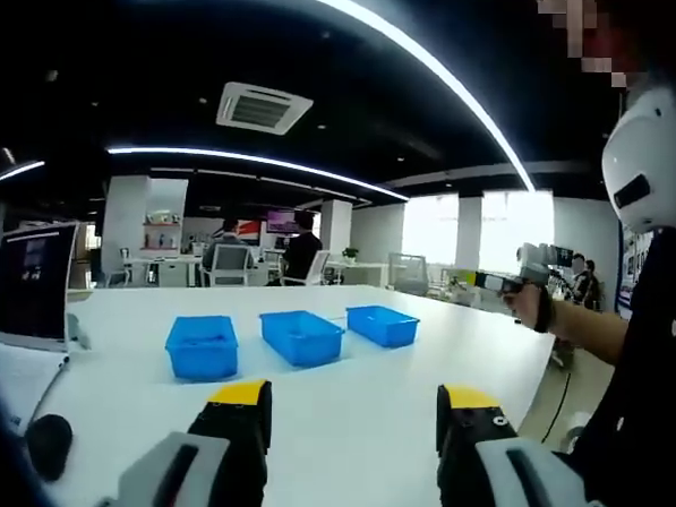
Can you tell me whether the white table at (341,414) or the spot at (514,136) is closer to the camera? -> Looks like the white table at (341,414).
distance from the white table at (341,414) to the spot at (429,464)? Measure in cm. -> They're about 12.5 cm apart.
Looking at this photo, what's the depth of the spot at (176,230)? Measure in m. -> Approximately 3.192 m.
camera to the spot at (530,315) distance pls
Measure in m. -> 0.306 m from the camera.
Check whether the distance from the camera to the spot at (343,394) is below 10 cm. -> no
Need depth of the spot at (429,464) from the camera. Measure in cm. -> It's 15.0 cm away.
